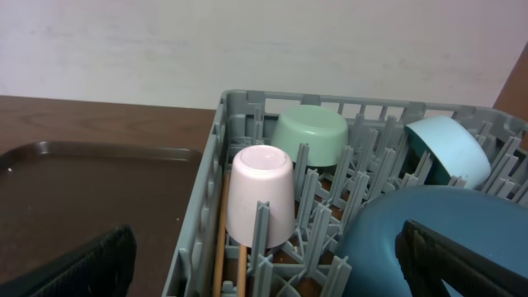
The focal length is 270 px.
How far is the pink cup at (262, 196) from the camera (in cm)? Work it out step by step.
Physical span ~ 6.2 cm
Edges: (228, 196), (293, 196)
Span in the image = 293 - 228 = 65 px
Depth = focal length * physical span / span in the image = 270 * 6.2 / 65 = 25.8 cm
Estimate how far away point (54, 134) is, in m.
0.473
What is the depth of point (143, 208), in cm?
33.4
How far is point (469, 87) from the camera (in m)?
0.600
